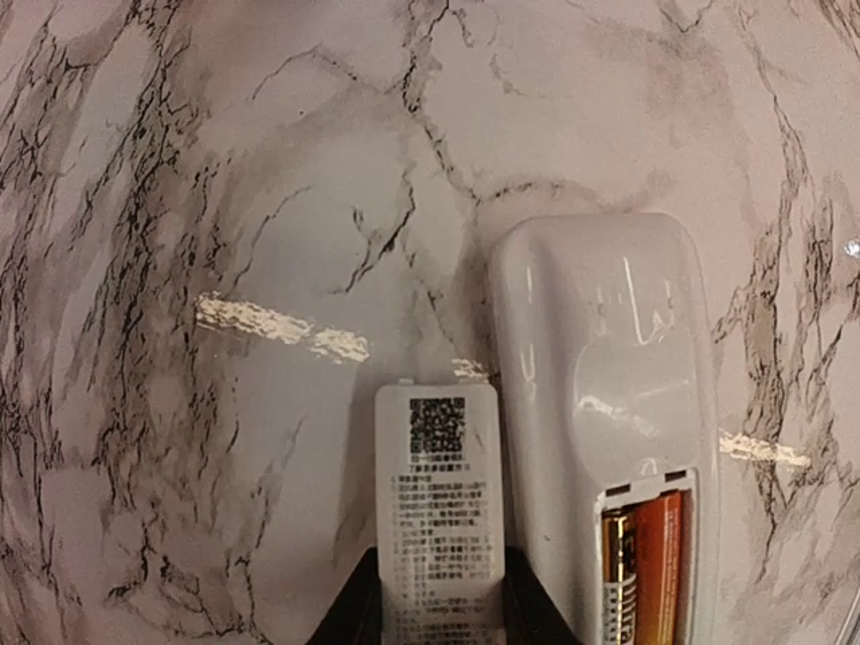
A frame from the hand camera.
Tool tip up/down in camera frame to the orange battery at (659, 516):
up
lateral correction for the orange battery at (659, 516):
right
